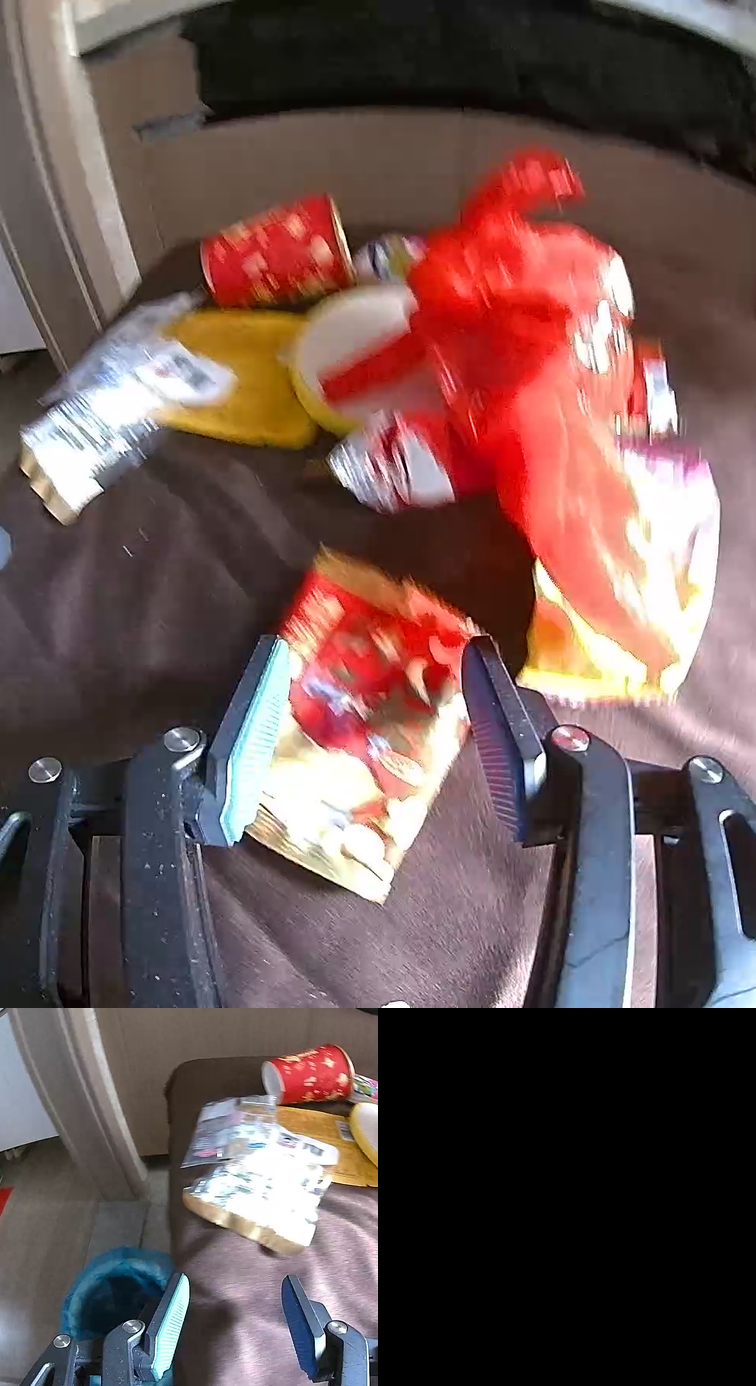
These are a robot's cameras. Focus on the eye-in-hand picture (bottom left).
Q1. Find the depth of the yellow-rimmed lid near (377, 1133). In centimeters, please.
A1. Its depth is about 17.3 cm.

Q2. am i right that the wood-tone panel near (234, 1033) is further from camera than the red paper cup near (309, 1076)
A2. Yes.

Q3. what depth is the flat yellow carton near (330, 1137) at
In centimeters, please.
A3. Somewhere near 19.4 cm.

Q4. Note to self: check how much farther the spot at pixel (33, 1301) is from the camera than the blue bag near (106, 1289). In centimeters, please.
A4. 27.1 cm farther.

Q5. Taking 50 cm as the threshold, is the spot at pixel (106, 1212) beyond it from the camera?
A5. Yes.

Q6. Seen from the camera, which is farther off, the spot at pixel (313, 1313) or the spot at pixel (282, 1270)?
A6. the spot at pixel (282, 1270)

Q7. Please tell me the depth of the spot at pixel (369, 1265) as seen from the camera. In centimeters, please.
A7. Roughly 12.4 cm.

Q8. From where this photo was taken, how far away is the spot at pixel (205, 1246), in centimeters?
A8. Depth: 15.3 cm.

